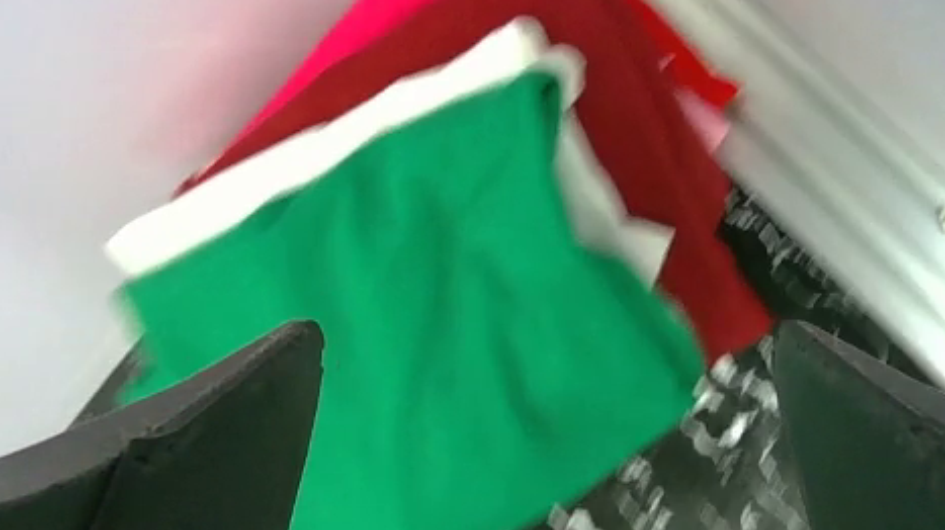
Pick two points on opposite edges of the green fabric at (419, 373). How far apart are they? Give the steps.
Physical size: about 18.1 cm
Opposite edges: (309, 185), (510, 529)
Size in pixels = sqrt((510 - 309)^2 + (529 - 185)^2) = 398 px
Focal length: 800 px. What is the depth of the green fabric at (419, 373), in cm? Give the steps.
Depth = focal length * physical size / size in pixels = 800 * 18.1 / 398 = 36.4 cm
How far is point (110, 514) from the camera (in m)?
0.080
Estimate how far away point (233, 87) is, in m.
0.470
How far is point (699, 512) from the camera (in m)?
0.440
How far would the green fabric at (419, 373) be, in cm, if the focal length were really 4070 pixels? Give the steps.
Depth = focal length * physical size / size in pixels = 4070 * 18.1 / 398 = 185.1 cm
